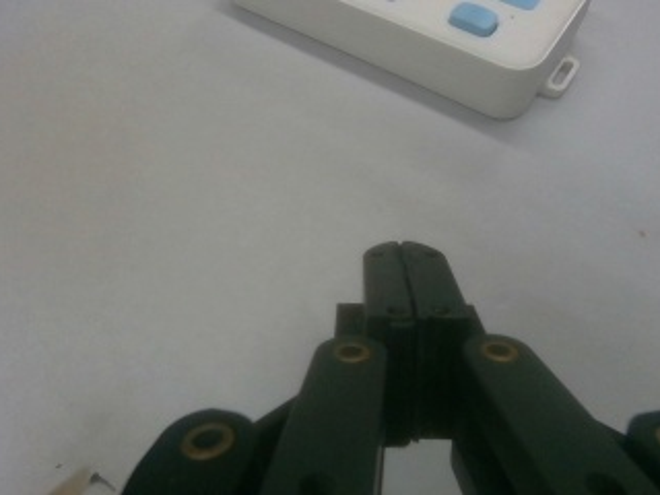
distance camera point (417,310)
Measure in centimeters.
Answer:
8.2 centimetres.
quick q: the power strip near (440,48) under 30 centimetres from the cam?
Answer:
Yes.
what is distance of point (227,73) to the camera
Measure in centimeters.
Answer:
21.4 centimetres.
nearer the camera? point (526,269) or point (52,203)
Answer:
Point (526,269).
Looking at this photo, what's the depth of point (456,219)? Measure in centimeters.
Answer:
16.7 centimetres.
Give the 3D distance separating the power strip near (440,48) and point (456,219). Measure in centimeters.
Answer:
6.7 centimetres.
the depth at point (599,283)? Measure in centimeters.
Answer:
14.9 centimetres.
Find out if point (508,23) is farther than 30 centimetres from the camera
Answer:
No.
